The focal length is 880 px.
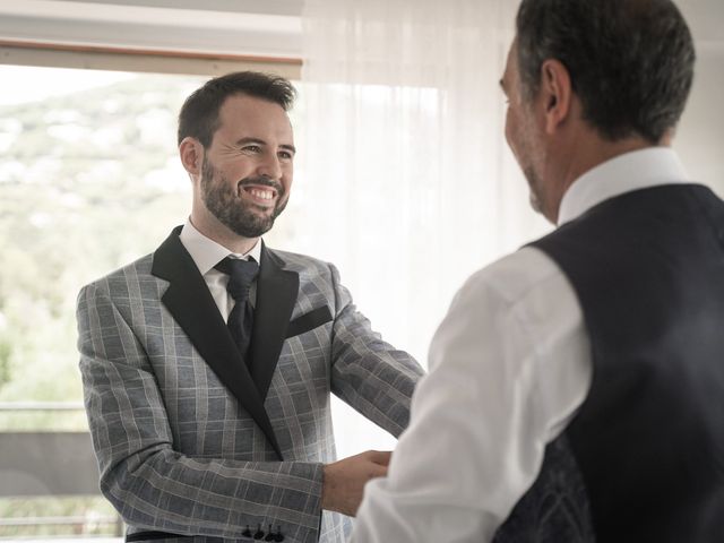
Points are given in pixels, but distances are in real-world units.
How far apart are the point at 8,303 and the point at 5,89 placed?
832 millimetres

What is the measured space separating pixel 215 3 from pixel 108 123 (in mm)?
672

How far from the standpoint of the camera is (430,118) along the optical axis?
136 inches

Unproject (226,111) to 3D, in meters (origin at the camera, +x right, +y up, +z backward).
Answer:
(-0.32, 0.38, -2.07)

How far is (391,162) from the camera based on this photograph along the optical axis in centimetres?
340

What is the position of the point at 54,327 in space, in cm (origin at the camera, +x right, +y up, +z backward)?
(-120, -22, -343)

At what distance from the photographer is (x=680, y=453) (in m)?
0.82

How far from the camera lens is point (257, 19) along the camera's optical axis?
3.33 meters

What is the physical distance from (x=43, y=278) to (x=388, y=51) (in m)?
1.61

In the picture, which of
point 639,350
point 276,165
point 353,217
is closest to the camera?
point 639,350

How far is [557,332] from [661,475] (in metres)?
0.17

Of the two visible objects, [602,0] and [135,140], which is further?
[135,140]

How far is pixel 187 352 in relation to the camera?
5.71 feet

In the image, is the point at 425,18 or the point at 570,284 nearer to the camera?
the point at 570,284

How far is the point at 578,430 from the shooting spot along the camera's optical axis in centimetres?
82

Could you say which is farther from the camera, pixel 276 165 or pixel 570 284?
pixel 276 165

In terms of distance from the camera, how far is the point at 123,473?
5.18ft

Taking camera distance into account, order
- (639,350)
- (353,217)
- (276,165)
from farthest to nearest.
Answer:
(353,217), (276,165), (639,350)

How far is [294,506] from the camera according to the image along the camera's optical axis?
1.51m

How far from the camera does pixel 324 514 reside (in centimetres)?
179

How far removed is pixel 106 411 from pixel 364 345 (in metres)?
0.54

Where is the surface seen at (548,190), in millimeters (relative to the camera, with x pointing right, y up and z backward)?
(216, 94, -1017)

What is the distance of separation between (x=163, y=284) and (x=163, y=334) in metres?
0.12
